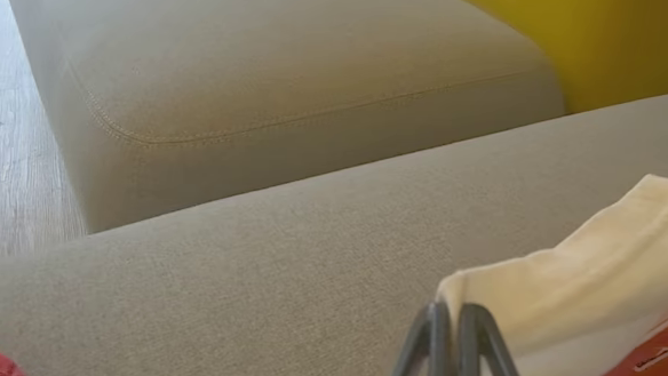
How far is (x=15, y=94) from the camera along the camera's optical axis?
1347 millimetres

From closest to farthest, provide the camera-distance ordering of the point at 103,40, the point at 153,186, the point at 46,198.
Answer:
the point at 153,186, the point at 103,40, the point at 46,198

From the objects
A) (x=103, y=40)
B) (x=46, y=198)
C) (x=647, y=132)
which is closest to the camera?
(x=647, y=132)

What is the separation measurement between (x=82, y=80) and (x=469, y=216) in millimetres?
454

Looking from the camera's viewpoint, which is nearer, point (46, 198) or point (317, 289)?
point (317, 289)

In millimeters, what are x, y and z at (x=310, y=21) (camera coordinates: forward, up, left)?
(699, 198, 26)

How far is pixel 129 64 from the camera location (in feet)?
2.052

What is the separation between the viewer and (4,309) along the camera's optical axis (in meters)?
0.314

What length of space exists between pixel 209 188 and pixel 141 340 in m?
0.277

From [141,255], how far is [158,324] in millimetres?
60

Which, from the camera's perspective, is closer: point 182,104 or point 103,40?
point 182,104

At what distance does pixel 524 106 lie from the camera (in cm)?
69.4

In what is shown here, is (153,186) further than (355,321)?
Yes

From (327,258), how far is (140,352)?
105 millimetres

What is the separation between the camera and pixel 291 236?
0.348 metres

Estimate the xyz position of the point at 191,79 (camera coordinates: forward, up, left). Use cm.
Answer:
(58.8, 10.4, 13.5)

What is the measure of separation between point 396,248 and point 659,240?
19.6 cm

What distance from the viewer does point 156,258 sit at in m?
0.339

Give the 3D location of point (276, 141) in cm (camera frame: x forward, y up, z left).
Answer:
(56.7, 4.5, 5.4)

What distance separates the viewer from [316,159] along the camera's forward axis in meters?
0.584

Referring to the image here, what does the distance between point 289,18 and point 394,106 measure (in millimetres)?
185

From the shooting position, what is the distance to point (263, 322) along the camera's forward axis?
289 millimetres

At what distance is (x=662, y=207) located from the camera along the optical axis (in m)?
0.152
